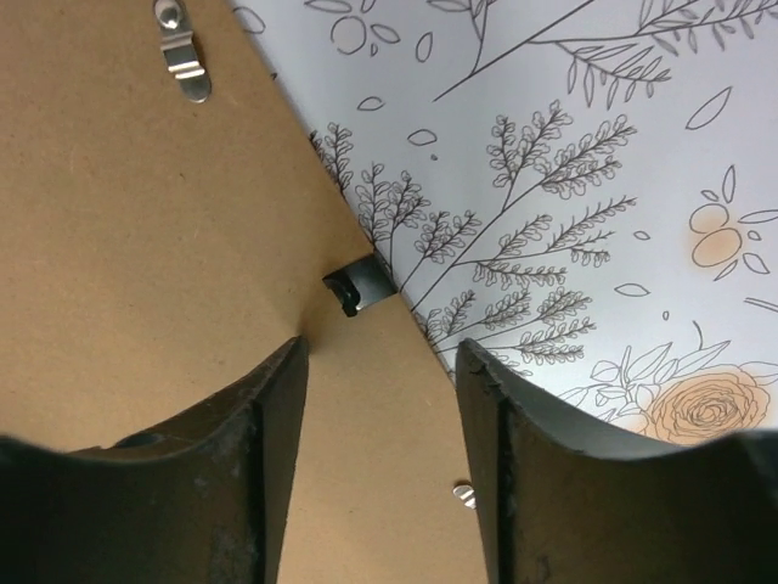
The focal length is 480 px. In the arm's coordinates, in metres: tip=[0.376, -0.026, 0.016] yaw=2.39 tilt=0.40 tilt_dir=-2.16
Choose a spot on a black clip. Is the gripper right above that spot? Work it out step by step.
Black clip: at (359, 282)
Where the gripper would land: (381, 339)
Offset right in the picture ≈ -0.006 m
Offset up in the picture ≈ 0.022 m
Picture right, in the arm's axes = (cos(yaw), sin(yaw)) = (cos(2.39), sin(2.39)) = (-0.731, 0.683)
Picture up, in the arm's axes = (-sin(yaw), cos(yaw)) = (-0.683, -0.731)
Move = offset right × picture right + offset up × picture up = -0.006 × (-0.731, 0.683) + 0.022 × (-0.683, -0.731) = (-0.011, -0.020) m
Goal = tip + move = (0.376, -0.026) + (-0.011, -0.020) = (0.365, -0.046) m
Length of the move = √((-0.011)² + (-0.020)²) = 0.023 m
Lined up (within 0.02 m)? 0.023 ≥ 0.02, so no
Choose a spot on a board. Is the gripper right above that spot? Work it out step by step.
Board: at (122, 243)
Where the gripper would land: (381, 339)
Offset right in the picture ≈ -0.076 m
Offset up in the picture ≈ 0.033 m
Picture right, in the arm's axes = (cos(yaw), sin(yaw)) = (cos(2.39), sin(2.39)) = (-0.731, 0.683)
Picture up, in the arm's axes = (-sin(yaw), cos(yaw)) = (-0.683, -0.731)
Move = offset right × picture right + offset up × picture up = -0.076 × (-0.731, 0.683) + 0.033 × (-0.683, -0.731) = (0.033, -0.076) m
Goal = tip + move = (0.376, -0.026) + (0.033, -0.076) = (0.409, -0.102) m
Length of the move = √(0.033² + (-0.076)²) = 0.083 m
Lined up (within 0.02 m)? 0.083 ≥ 0.02, so no
